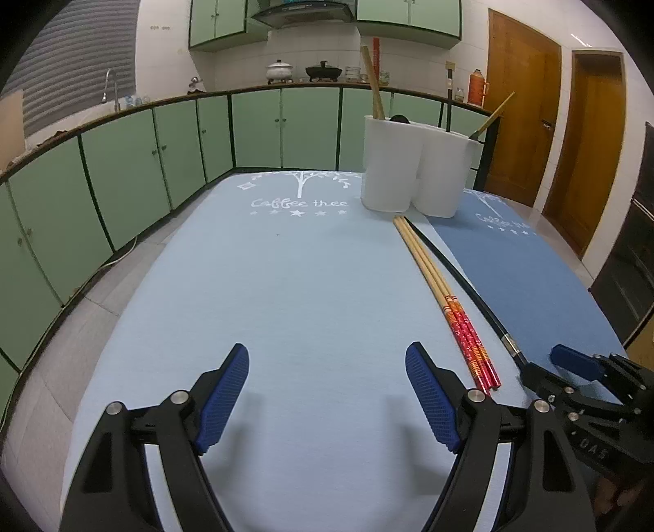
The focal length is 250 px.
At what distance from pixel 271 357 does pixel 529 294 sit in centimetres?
26.9

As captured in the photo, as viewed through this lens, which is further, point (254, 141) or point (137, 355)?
point (254, 141)

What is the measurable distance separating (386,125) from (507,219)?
0.933ft

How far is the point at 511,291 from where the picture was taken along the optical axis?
214 mm

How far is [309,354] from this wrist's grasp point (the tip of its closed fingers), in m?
0.04

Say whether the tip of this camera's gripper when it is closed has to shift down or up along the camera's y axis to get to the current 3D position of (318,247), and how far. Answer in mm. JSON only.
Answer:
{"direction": "up", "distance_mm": 66}

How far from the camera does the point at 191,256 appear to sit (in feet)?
0.77

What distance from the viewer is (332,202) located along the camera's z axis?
336 millimetres

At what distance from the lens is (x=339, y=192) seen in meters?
0.36

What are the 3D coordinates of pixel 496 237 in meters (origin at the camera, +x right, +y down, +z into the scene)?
(0.245, -0.059, 0.298)

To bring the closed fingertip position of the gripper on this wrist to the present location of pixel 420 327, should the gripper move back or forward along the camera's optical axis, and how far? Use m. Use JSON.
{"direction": "forward", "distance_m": 0.048}

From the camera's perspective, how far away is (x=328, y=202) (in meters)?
0.34

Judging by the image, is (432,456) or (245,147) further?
(245,147)

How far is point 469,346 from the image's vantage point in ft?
0.52

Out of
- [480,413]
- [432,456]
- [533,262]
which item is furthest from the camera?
[533,262]

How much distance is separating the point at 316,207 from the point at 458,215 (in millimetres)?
217

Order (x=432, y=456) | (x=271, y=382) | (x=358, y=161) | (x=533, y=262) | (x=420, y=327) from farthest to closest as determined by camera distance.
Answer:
(x=358, y=161), (x=533, y=262), (x=420, y=327), (x=271, y=382), (x=432, y=456)

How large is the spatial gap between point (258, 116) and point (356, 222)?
1950 millimetres

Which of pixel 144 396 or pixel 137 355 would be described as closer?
pixel 144 396

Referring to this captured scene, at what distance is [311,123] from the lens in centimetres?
165.7

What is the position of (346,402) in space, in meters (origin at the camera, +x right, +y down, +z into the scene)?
(0.011, 0.073, 0.135)

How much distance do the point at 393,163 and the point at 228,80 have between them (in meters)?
2.75

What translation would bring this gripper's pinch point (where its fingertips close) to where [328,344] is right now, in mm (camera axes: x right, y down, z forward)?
(1, 10, 36)

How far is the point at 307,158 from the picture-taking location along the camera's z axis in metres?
1.86

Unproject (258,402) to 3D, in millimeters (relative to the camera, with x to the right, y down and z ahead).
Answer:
(-40, 73, 131)

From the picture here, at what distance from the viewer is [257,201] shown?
33.3 centimetres

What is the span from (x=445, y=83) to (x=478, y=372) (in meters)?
2.47
